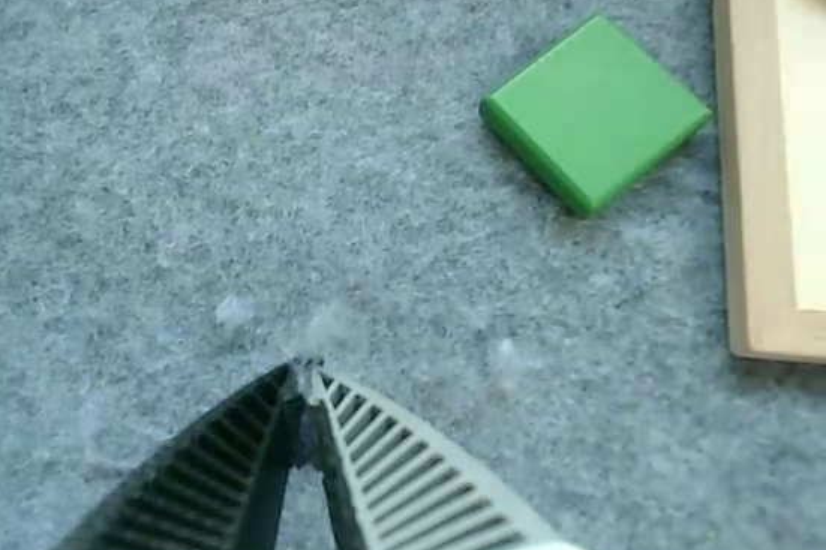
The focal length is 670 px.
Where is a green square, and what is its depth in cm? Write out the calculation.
Pixel: (594, 111)
Edges: (528, 167), (654, 60)
Size in the image = sqrt((654 - 528)**2 + (167 - 60)**2) = 165 px
Real size ~ 3.6 cm
Distance = focal length * real size / size in the image = 670 * 3.6 / 165 = 14.6 cm
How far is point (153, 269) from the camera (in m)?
0.16
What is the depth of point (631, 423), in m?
0.14
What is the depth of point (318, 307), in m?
0.15
